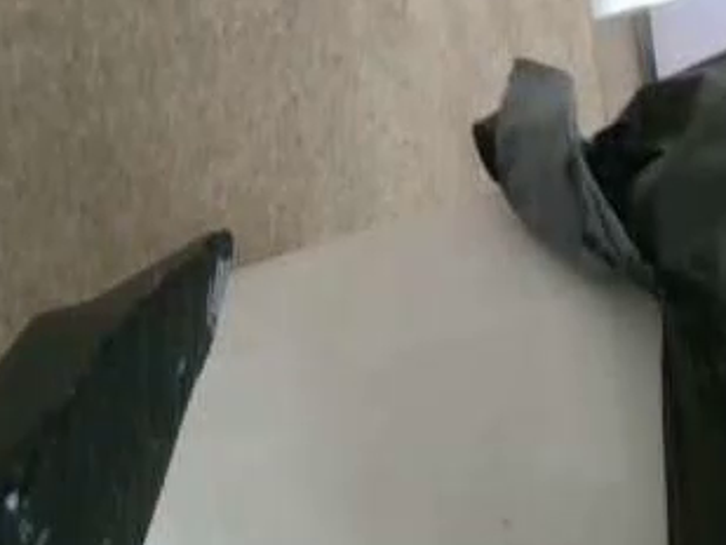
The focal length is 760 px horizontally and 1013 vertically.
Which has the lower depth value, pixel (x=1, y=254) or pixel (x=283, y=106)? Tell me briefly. It's pixel (x=1, y=254).
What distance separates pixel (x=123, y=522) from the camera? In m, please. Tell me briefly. Roughly 0.097 metres from the viewpoint.
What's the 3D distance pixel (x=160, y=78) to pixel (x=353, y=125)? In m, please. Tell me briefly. I'd say 0.136 metres.
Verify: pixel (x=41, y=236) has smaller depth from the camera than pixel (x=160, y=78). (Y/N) Y.
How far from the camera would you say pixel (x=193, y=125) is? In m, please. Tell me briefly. That's 0.374 metres.
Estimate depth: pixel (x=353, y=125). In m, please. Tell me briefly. Pixel (x=353, y=125) sits about 0.466 metres away.
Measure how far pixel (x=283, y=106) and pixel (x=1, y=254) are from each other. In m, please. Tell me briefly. Best guess: 0.164 metres.
